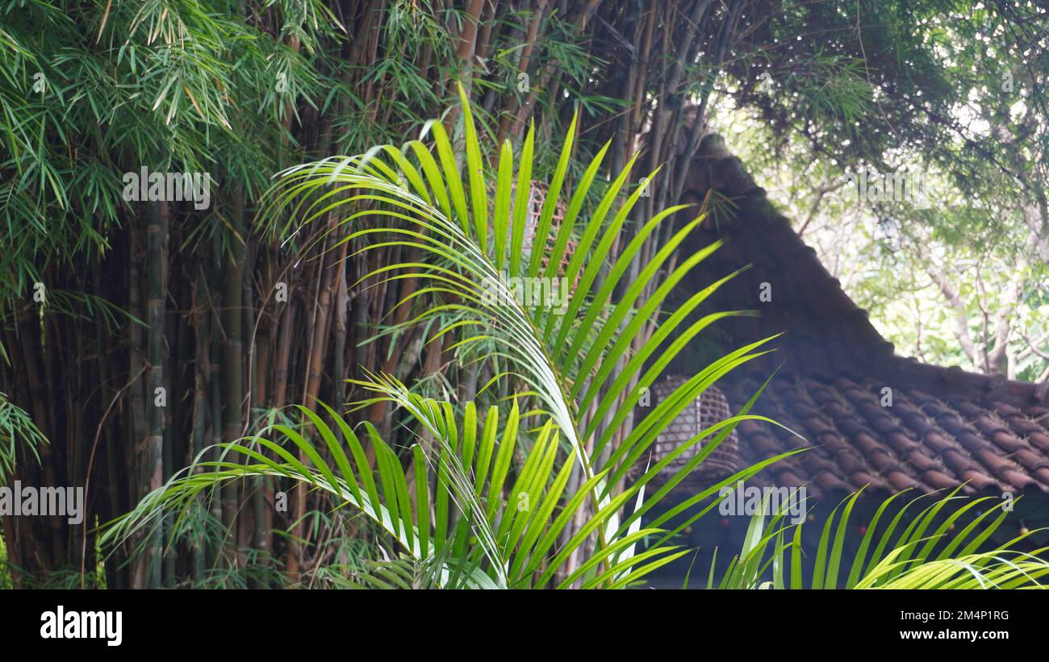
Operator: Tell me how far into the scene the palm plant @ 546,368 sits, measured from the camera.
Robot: approx. 127.2 inches
